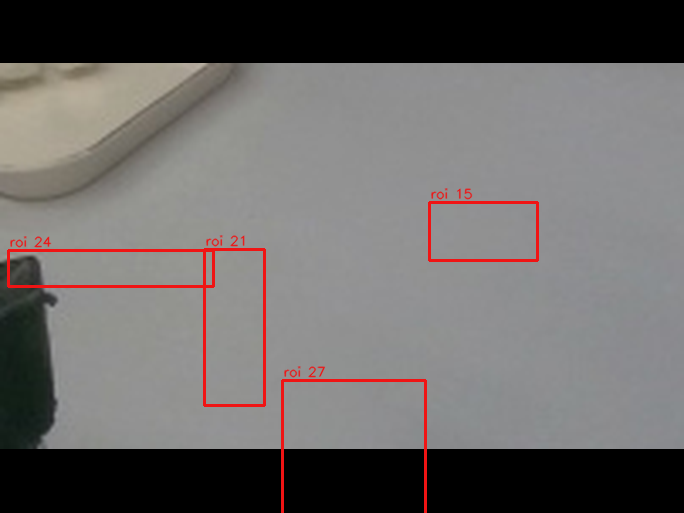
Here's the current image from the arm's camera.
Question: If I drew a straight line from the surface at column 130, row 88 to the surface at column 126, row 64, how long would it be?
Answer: About 2.6 centimetres.

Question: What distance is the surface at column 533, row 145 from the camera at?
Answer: About 31.1 centimetres.

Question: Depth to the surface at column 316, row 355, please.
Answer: About 21.8 centimetres.

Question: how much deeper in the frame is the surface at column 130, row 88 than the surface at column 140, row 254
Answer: About 8.4 centimetres.

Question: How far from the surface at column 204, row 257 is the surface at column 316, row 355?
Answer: About 5.8 centimetres.

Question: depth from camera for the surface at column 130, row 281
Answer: About 23.8 centimetres.

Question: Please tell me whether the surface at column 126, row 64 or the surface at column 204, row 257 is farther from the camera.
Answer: The surface at column 126, row 64.

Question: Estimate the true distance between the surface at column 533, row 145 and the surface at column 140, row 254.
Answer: About 16.7 centimetres.

